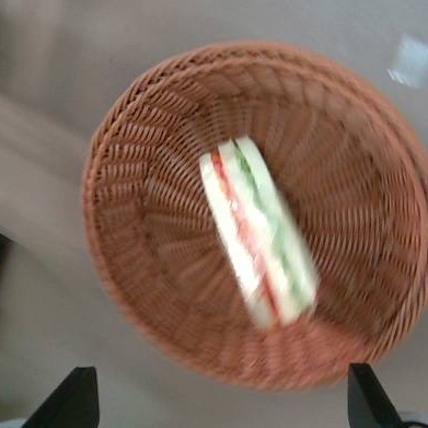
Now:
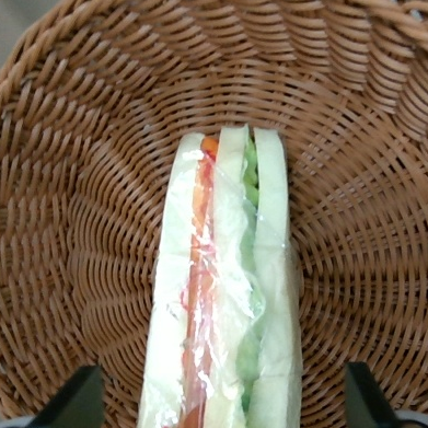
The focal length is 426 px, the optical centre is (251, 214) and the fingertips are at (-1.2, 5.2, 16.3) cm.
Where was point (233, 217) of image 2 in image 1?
[244, 190]
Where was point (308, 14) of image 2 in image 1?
[239, 74]
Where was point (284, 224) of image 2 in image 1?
[271, 185]
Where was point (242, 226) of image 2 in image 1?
[251, 193]
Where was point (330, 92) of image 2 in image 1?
[266, 103]
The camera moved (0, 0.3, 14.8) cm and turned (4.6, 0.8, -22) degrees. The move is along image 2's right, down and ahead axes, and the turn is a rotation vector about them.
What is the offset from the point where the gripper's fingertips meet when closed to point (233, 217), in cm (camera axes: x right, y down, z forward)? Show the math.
Same point in image 1: (244, 190)
Lens distortion: small
With the camera's turn undone = (244, 190) rotated by (-4.6, -0.8, 22) degrees = (241, 221)
Parallax in x = 241 - 233 = 8 px, too small to triangulate
Depth ≈ 16.9 cm
Right of the camera = (x - centre x) * depth / focal length = (233 - 251) * 16.9 / 426 = -0.7 cm
Down from the camera = (y - centre y) * depth / focal length = (217 - 214) * 16.9 / 426 = 0.1 cm
From the fingertips = (right, down, depth) - fingertips = (-0.7, 0.1, 16.9) - (-1.2, 5.2, 16.3) = (0.5, -5.1, 0.6) cm
Between the fingers? no
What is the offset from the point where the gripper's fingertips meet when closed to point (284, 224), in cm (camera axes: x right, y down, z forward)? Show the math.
Same point in image 1: (271, 185)
Lens distortion: small, but there's too little parallax to triangulate reliably
Depth ≈ 17.5 cm
Right of the camera = (x - centre x) * depth / focal length = (284 - 251) * 17.5 / 426 = 1.4 cm
Down from the camera = (y - centre y) * depth / focal length = (224 - 214) * 17.5 / 426 = 0.4 cm
From the fingertips = (right, down, depth) - fingertips = (1.4, 0.4, 17.5) - (-1.2, 5.2, 16.3) = (2.6, -4.8, 1.2) cm
Between the fingers? no
